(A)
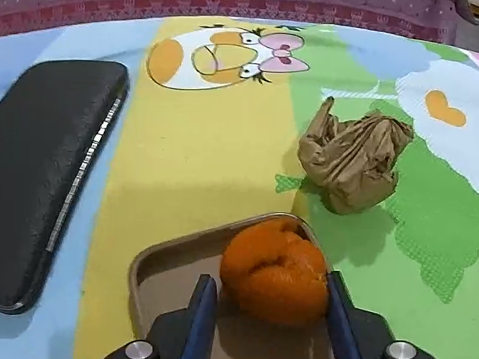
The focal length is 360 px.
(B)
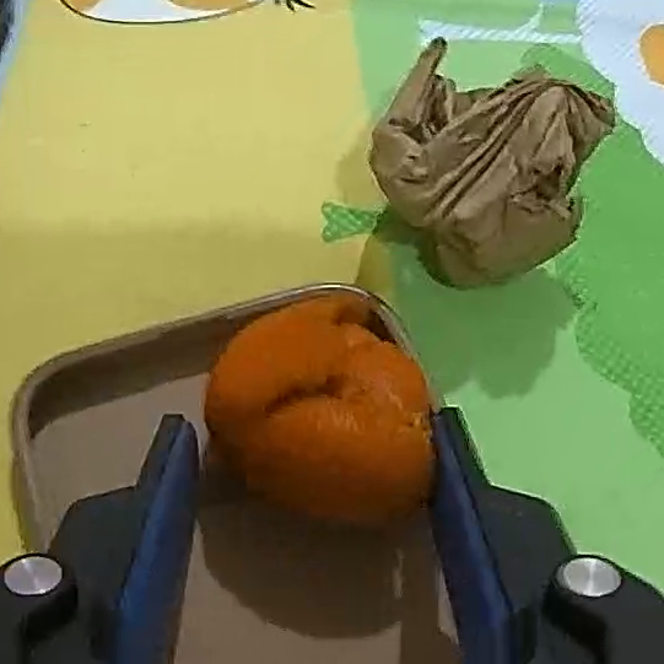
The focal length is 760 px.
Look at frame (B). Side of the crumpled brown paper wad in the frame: right.
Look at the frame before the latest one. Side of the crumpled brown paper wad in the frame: right.
